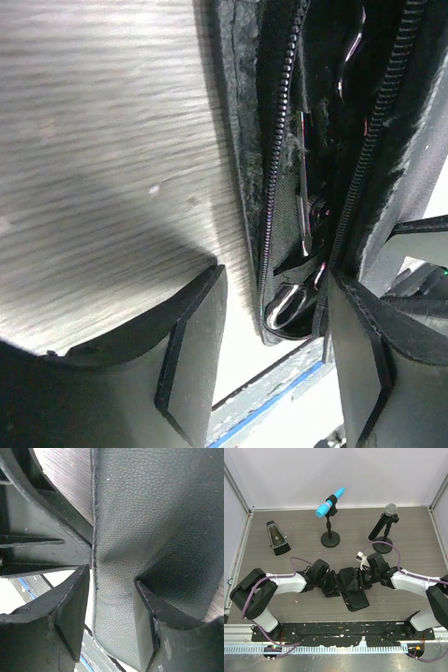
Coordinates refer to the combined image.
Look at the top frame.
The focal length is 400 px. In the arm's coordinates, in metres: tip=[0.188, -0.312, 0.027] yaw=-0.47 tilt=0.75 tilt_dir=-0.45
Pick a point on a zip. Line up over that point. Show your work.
Zip: pixel (272, 149)
Spot straight below the gripper: (268, 268)
Error right in the picture ≈ 0.003 m
Error up in the picture ≈ 0.054 m
Picture right, in the arm's axes = (cos(yaw), sin(yaw)) = (cos(-0.47), sin(-0.47)) = (0.892, -0.453)
Picture up, in the arm's axes = (-sin(yaw), cos(yaw)) = (0.453, 0.892)
Move = error right * picture right + error up * picture up = 0.003 * (0.892, -0.453) + 0.054 * (0.453, 0.892) = (0.027, 0.047) m
Goal = tip + move = (0.188, -0.312) + (0.027, 0.047) = (0.215, -0.265) m
Distance to move = sqrt(0.027^2 + 0.047^2) = 0.054 m
Lined up before the move (within 0.02 m)? 0.054 >= 0.02, so no
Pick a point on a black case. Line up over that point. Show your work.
Black case: pixel (438, 112)
Spot straight below the gripper: (268, 268)
Error right in the picture ≈ 0.044 m
Error up in the picture ≈ 0.059 m
Picture right, in the arm's axes = (cos(yaw), sin(yaw)) = (cos(-0.47), sin(-0.47)) = (0.892, -0.453)
Picture up, in the arm's axes = (-sin(yaw), cos(yaw)) = (0.453, 0.892)
Move = error right * picture right + error up * picture up = 0.044 * (0.892, -0.453) + 0.059 * (0.453, 0.892) = (0.066, 0.033) m
Goal = tip + move = (0.188, -0.312) + (0.066, 0.033) = (0.254, -0.279) m
Distance to move = sqrt(0.066^2 + 0.033^2) = 0.074 m
Lined up before the move (within 0.02 m)? 0.074 >= 0.02, so no
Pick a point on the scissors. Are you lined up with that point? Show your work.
Scissors: pixel (286, 308)
Spot straight below the gripper: (268, 268)
Error right in the picture ≈ 0.007 m
Error up in the picture ≈ -0.036 m
Picture right, in the arm's axes = (cos(yaw), sin(yaw)) = (cos(-0.47), sin(-0.47)) = (0.892, -0.453)
Picture up, in the arm's axes = (-sin(yaw), cos(yaw)) = (0.453, 0.892)
Move = error right * picture right + error up * picture up = 0.007 * (0.892, -0.453) + (-0.036) * (0.453, 0.892) = (-0.010, -0.035) m
Goal = tip + move = (0.188, -0.312) + (-0.010, -0.035) = (0.178, -0.347) m
Distance to move = sqrt((-0.010)^2 + (-0.035)^2) = 0.036 m
Lined up (within 0.02 m)? 0.036 >= 0.02, so no
